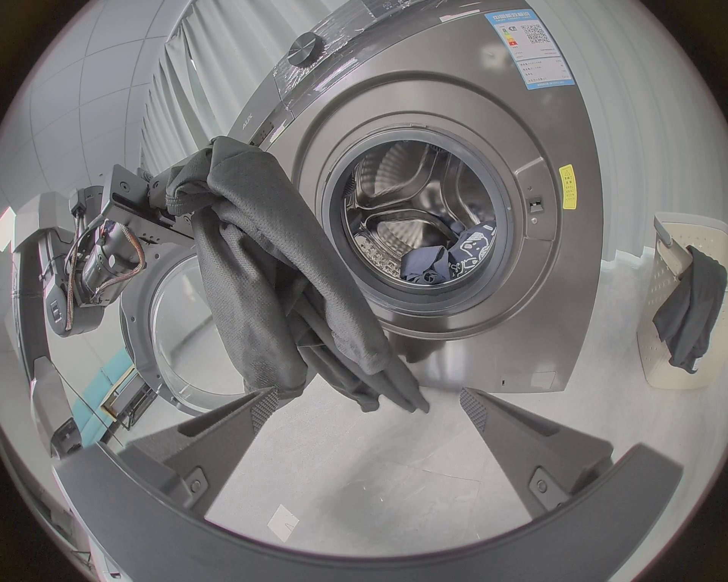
Question: Give the depth of the spot at x=300, y=169 relative to the camera.
(a) 32.3 cm
(b) 14.7 cm
(c) 71.0 cm
(d) 6.7 cm
Answer: (a) 32.3 cm

Question: At what distance from the camera does the spot at x=424, y=416 appear?
(a) 71.3 cm
(b) 48.5 cm
Answer: (b) 48.5 cm

Question: Is the spot at x=475, y=204 less than 30 cm from the camera?
(a) Yes
(b) No
Answer: (b) No

